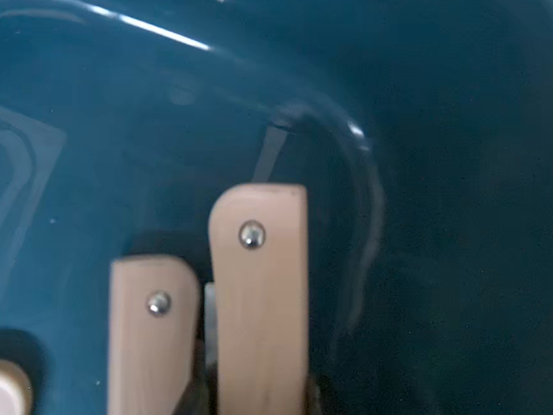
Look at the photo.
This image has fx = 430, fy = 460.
The estimated depth of the surface at column 175, row 43 from the camera is 11.0 centimeters.
The estimated depth of the pink fruit knife at pixel column 259, row 307 from the camera is 9.2 centimeters.
The estimated depth of the surface at column 334, row 339 from the camera is 12.0 centimeters.
The estimated depth of the surface at column 151, row 171 from the camera is 11.2 centimeters.
The estimated depth of the surface at column 106, row 70 from the camera is 10.7 centimeters.
